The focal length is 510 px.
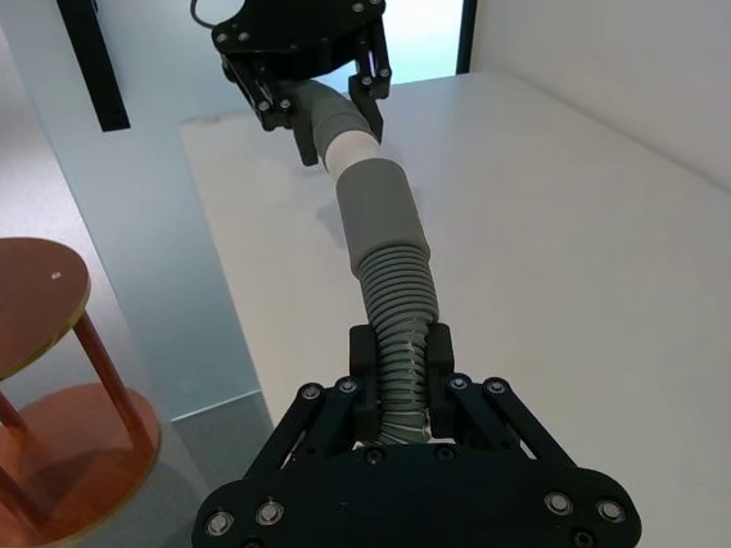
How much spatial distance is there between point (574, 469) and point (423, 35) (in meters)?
0.943

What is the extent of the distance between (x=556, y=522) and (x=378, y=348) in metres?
0.084

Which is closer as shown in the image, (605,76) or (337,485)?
(337,485)

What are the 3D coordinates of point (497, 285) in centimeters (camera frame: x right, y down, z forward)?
(11.2, 1.0, 42.6)

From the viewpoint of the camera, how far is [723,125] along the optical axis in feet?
1.778

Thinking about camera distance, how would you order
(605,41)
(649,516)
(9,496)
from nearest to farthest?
1. (649,516)
2. (605,41)
3. (9,496)

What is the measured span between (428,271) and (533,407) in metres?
0.183

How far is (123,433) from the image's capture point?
4.141ft

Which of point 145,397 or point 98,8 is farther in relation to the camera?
point 145,397

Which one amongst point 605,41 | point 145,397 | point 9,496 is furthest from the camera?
point 145,397

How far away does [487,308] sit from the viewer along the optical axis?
40.5 cm

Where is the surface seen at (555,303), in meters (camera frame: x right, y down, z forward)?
(0.154, 0.024, 0.404)

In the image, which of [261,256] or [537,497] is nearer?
[537,497]

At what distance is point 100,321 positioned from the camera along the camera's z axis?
5.384ft

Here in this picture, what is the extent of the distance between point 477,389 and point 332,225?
355 mm

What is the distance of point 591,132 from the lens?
663 mm

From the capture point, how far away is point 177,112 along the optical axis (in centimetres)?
80.0

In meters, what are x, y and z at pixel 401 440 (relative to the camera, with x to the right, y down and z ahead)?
(0.012, 0.054, 0.162)

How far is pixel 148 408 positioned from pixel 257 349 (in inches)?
43.35

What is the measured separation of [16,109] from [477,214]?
2939 mm

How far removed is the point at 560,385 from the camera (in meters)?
0.338

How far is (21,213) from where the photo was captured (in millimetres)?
2200

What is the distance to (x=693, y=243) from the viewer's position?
0.460 meters
